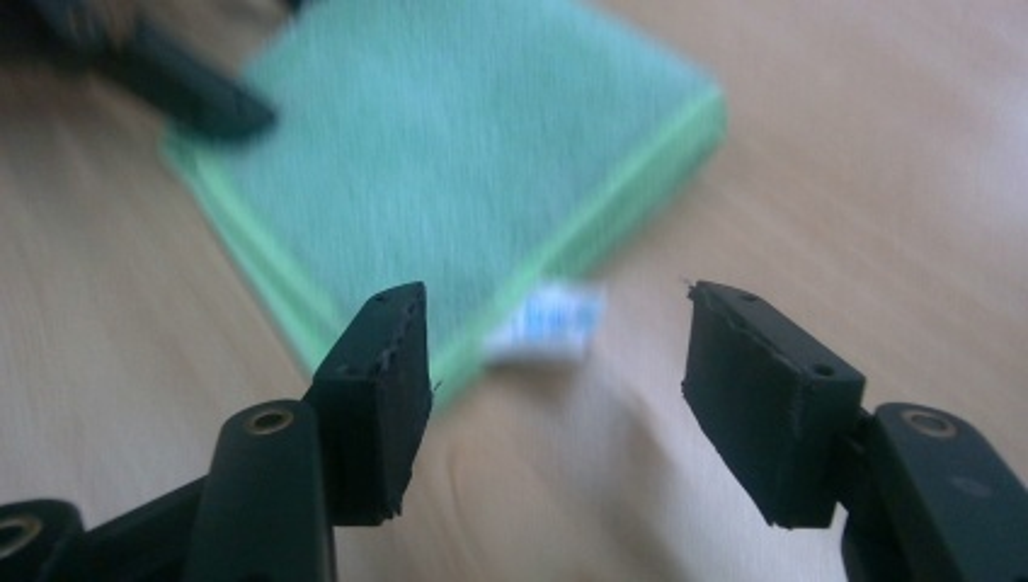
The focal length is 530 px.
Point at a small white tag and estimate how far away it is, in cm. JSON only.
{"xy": [546, 331], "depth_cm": 13.7}
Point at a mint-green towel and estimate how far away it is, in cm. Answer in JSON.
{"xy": [498, 127], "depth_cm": 16.1}
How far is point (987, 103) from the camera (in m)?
0.171
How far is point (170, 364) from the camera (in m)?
0.143
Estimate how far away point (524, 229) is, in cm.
14.8
